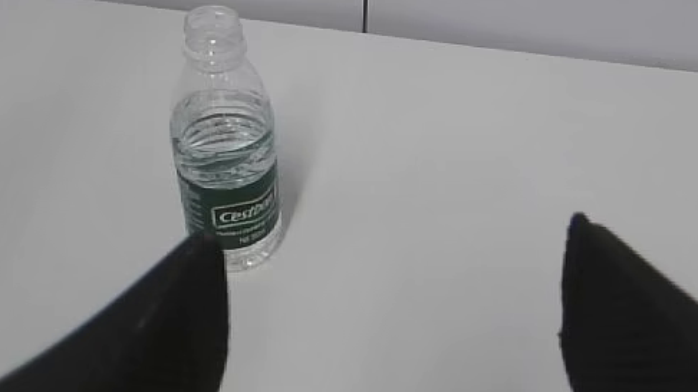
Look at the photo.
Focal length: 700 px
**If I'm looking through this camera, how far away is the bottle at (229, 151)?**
Roughly 15.8 inches

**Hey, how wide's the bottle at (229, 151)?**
Roughly 2.3 inches

